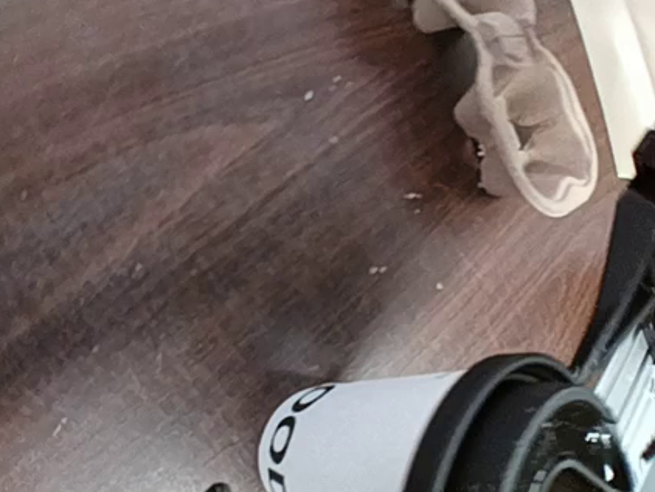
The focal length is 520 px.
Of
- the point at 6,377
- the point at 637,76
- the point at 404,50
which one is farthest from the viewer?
the point at 637,76

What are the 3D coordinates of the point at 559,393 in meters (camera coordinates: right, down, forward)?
(0.057, 0.037, 0.117)

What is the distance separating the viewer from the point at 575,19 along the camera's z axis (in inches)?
17.30

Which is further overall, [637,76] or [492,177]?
[637,76]

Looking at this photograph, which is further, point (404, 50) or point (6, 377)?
point (404, 50)

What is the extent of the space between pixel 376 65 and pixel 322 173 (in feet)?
0.256

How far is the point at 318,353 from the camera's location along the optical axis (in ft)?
0.747

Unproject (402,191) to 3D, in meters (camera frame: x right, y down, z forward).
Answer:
(0.039, -0.028, 0.270)

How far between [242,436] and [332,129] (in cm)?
14.9

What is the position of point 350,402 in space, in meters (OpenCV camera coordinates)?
(0.007, 0.052, 0.170)

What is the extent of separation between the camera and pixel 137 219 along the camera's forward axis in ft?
0.636

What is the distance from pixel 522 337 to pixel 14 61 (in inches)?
12.11

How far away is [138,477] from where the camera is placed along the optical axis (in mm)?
176

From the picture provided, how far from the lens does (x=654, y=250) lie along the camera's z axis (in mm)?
168

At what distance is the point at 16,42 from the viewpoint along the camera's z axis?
0.175 meters

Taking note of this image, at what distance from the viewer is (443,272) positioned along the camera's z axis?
0.277m

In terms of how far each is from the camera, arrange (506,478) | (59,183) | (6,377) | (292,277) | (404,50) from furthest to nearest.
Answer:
1. (404,50)
2. (292,277)
3. (59,183)
4. (6,377)
5. (506,478)

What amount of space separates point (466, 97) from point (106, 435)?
0.257 meters

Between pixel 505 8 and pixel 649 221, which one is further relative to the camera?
pixel 505 8

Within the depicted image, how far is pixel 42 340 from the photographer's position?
0.549 feet

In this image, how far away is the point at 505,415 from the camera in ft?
0.380
